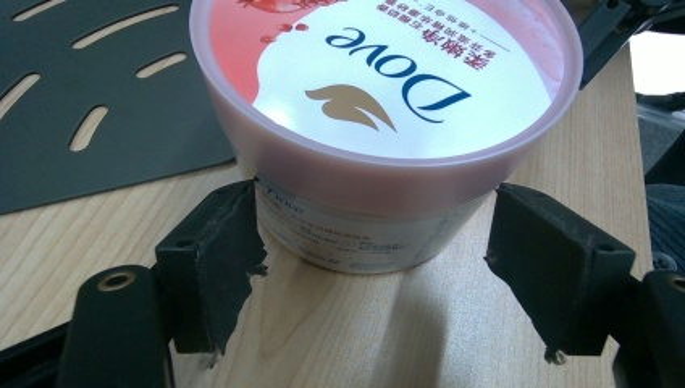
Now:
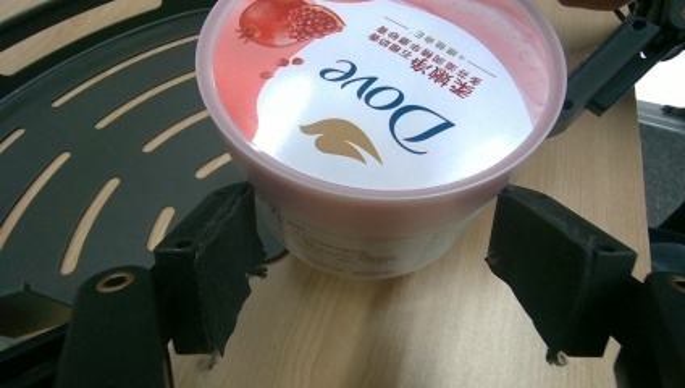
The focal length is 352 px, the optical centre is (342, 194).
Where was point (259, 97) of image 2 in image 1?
moved
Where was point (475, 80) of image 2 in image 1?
moved
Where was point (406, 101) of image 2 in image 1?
moved
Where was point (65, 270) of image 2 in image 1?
out of view
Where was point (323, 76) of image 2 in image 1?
moved
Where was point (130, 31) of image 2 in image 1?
out of view
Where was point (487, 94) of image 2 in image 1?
moved
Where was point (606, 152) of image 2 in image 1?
[597, 74]
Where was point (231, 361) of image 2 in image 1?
hidden
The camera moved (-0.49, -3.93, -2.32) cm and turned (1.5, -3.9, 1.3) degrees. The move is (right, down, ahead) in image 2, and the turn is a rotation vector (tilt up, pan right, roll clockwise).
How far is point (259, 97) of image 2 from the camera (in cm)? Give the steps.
In image 1: it moved, so can't triangulate
Depth: about 7.6 cm
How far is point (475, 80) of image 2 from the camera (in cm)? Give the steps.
In image 1: it moved, so can't triangulate
Depth: about 7.7 cm
